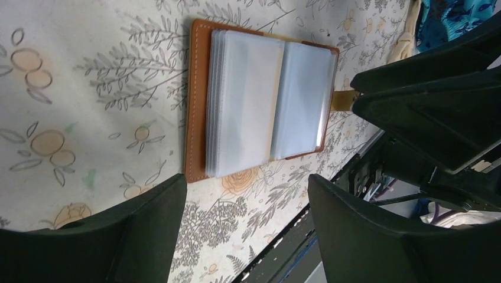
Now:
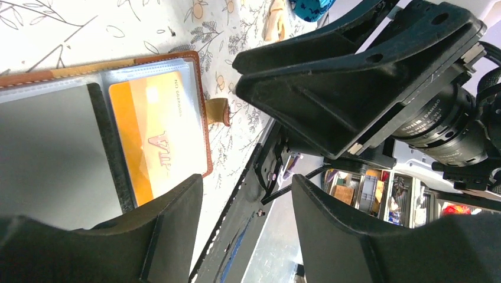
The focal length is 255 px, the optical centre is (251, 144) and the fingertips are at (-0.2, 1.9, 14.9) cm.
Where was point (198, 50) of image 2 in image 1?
[340, 52]
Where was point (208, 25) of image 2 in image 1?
[350, 37]
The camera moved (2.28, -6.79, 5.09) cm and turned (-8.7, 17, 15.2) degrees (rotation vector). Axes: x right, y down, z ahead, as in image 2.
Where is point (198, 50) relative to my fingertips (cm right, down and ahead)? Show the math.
Same point in image 1: (340, 52)
Lens distortion: small
Without the rotation = (340, 52) rotated by (8.7, -17, -15.2) degrees = (232, 0)
Shift in y = 0 − 50 = -50 px
Pixels from centre = 0 − 144 = -144 px
Depth = (focal length × move down − pixels from centre × move ahead) / shift = (255 × (-6.79) − (-144) × 5.09) / (-50) = (-1731.45 − (-732.96)) / (-50) = -998.49 / (-50) = 20.0 cm
Right of the camera = (x − centre x) × depth / focal length = (198 − 251) × 20.0 / 255 = -4.2 cm
Down from the camera = (y − centre y) × depth / focal length = (50 − 144) × 20.0 / 255 = -7.4 cm
Offset = (right, down, depth) − fingertips = (-4.2, -7.4, 20.0) − (-0.2, 1.9, 14.9) = (-4.0, -9.3, 5.1) cm
Between the fingers? no
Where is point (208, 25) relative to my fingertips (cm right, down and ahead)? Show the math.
Same point in image 1: (350, 37)
Lens distortion: small
Without the rotation = (350, 37) rotated by (8.7, -17, -15.2) degrees = (238, -18)
Shift in y = -18 − 25 = -43 px
Pixels from centre = -18 − 144 = -162 px
Depth = (focal length × move down − pixels from centre × move ahead) / shift = (255 × (-6.79) − (-162) × 5.09) / (-43) = (-1731.45 − (-824.58)) / (-43) = -906.87 / (-43) = 21.1 cm
Right of the camera = (x − centre x) × depth / focal length = (208 − 251) × 21.1 / 255 = -3.6 cm
Down from the camera = (y − centre y) × depth / focal length = (25 − 144) × 21.1 / 255 = -9.8 cm
Offset = (right, down, depth) − fingertips = (-3.6, -9.8, 21.1) − (-0.2, 1.9, 14.9) = (-3.4, -11.7, 6.2) cm
Between the fingers? no
